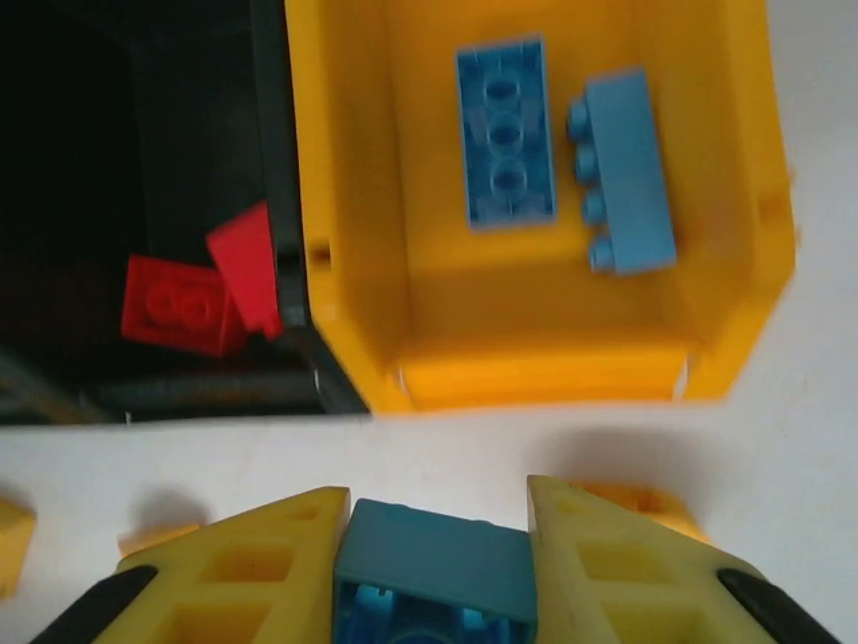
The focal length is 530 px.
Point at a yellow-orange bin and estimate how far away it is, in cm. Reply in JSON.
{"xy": [536, 364], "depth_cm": 16.9}
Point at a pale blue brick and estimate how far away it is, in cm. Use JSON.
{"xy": [624, 169], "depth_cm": 17.1}
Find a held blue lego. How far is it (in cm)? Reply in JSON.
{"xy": [436, 565], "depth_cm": 7.2}
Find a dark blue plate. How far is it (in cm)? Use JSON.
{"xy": [506, 130], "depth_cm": 18.9}
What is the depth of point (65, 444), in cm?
26.1
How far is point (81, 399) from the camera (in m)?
0.200
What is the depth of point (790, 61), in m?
0.189
